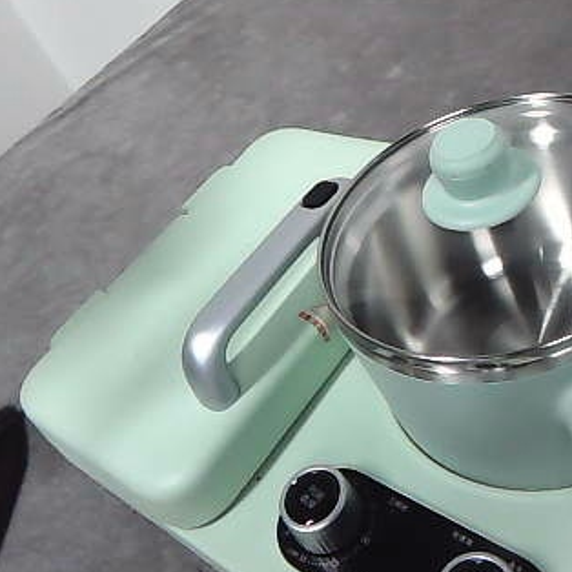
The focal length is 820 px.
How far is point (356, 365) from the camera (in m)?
0.435
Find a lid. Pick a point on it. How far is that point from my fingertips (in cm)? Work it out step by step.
Where the fingertips would meet: at (334, 431), depth ≈ 12.3 cm
Lid: at (509, 237), depth ≈ 32.5 cm
Forward = object depth − fingertip depth = 32.5 − 12.3 = 20.2 cm
Right of the fingertips ≈ 7.1 cm
Down from the fingertips ≈ -2.8 cm
Total distance = √(forward² + right² + down²) = √(20.2² + 7.1² + (-2.8)²) = 21.6 cm
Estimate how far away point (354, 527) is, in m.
0.360
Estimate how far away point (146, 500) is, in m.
0.397
